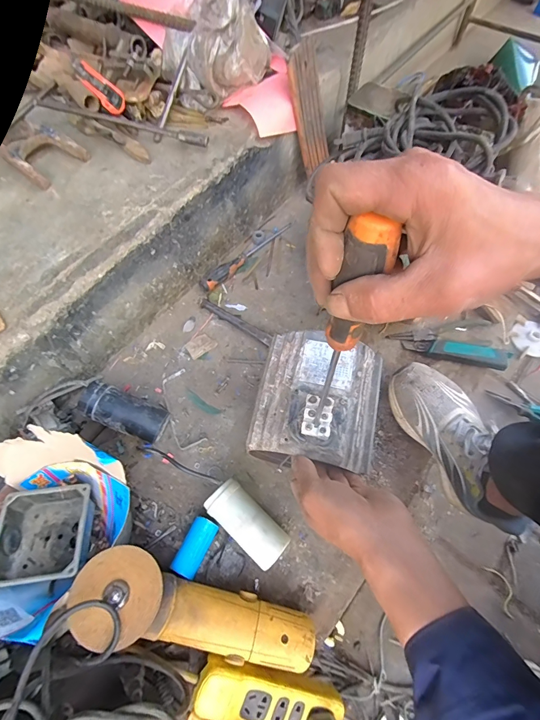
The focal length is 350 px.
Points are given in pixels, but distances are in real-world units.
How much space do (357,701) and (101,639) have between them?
1.425ft

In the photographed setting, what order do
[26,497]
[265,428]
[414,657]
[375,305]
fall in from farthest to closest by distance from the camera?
[26,497] → [265,428] → [414,657] → [375,305]

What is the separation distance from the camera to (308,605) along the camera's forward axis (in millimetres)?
486

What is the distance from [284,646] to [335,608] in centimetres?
11.2

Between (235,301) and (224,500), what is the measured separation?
362 mm

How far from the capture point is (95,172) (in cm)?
58.5

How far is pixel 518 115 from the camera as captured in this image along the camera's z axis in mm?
641

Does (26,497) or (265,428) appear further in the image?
(26,497)

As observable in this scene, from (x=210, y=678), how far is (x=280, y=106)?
2.838ft

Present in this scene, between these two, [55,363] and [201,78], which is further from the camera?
[201,78]

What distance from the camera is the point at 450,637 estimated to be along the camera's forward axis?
0.241 meters

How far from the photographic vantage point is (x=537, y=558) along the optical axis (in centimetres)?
64.1

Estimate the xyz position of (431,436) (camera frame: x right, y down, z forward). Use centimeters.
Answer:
(23.9, 11.3, 51.8)

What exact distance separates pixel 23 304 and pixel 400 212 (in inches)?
19.67

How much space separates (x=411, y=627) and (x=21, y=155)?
2.586 feet

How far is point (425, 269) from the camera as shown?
0.173 metres

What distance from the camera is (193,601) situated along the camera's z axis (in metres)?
0.421

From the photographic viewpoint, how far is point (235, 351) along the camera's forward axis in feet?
2.064

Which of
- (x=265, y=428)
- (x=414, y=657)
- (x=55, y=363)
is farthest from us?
(x=55, y=363)

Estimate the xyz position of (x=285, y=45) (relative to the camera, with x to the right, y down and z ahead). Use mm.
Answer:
(31, -643, 717)

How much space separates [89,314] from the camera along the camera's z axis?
521 millimetres

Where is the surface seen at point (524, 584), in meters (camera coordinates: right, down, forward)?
(0.453, 0.401, 0.626)

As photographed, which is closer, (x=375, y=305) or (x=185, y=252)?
(x=375, y=305)
